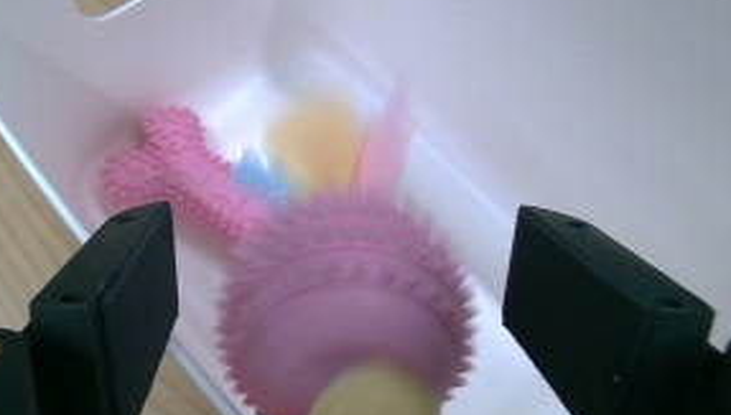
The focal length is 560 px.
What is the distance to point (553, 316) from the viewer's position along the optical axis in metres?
0.090

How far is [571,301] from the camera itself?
0.282 ft

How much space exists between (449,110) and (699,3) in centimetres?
11.6

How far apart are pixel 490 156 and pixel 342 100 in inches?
3.25

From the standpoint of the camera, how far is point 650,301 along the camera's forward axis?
7.3 centimetres

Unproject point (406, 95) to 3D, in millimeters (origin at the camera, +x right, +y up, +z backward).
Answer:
(20, 58, -294)

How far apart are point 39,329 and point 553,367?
7.5 cm

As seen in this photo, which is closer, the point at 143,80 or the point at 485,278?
the point at 143,80

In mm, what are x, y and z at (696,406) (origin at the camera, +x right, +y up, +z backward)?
(41, -25, -74)

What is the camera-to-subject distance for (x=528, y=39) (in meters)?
0.230

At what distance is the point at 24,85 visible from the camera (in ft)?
0.607

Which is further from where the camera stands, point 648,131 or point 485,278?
point 485,278

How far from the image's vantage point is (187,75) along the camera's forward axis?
264mm

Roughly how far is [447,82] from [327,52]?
0.237 feet

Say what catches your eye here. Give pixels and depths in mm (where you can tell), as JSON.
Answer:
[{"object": "white bin", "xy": [650, 110], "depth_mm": 213}, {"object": "pink spiky rubber toys", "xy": [345, 301]}]

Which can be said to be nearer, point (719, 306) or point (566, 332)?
point (566, 332)

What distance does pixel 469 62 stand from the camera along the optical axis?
257mm

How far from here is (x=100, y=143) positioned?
24.3cm
